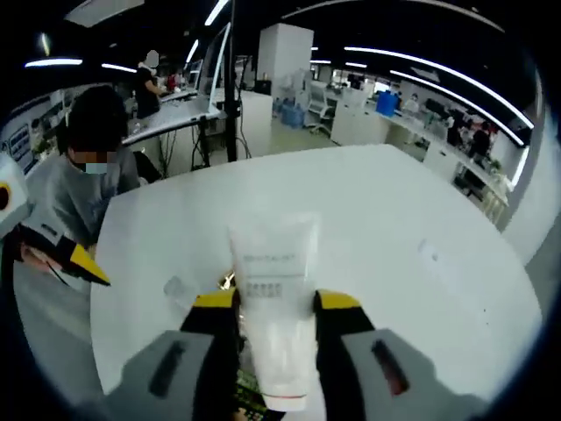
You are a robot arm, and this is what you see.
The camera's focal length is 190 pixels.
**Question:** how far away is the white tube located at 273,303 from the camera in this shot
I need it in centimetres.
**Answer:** 10.3

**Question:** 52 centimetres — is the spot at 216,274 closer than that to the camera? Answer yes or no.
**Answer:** Yes.

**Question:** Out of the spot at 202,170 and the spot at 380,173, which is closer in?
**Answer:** spot at 202,170

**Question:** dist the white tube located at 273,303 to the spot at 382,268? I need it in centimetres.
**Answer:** 22.3

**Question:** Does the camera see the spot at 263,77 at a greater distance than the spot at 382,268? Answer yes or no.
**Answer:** Yes.

